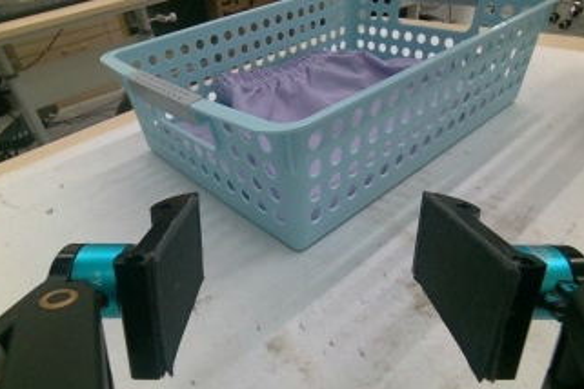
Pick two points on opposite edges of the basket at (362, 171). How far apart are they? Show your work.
Real span ≈ 30.4 cm
Edge pixels: (168, 161), (531, 55)
Apparent span = sqrt((531 - 168)^2 + (161 - 55)^2) = 378 px
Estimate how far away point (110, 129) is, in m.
0.43
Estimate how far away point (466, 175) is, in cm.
27.5
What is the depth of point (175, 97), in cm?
21.5
